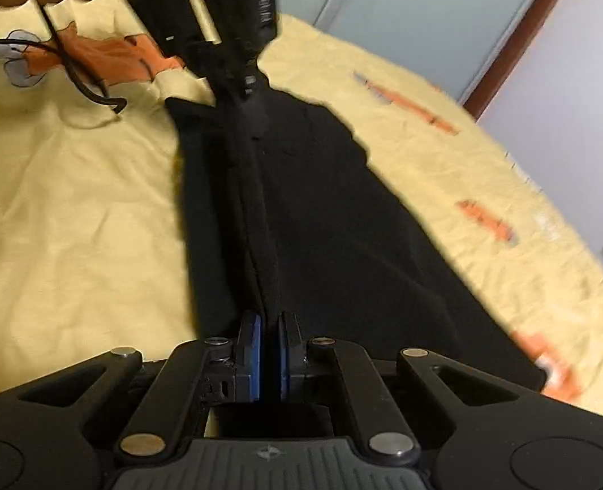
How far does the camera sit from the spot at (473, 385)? 3.1 inches
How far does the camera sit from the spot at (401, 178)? 14.8 inches
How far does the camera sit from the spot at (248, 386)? 3.7 inches
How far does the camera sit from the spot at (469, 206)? 16.6 inches
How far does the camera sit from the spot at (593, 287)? 19.6 inches
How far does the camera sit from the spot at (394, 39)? 44.3 inches
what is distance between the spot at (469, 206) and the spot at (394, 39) 35.7 inches
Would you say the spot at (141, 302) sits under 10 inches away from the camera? yep
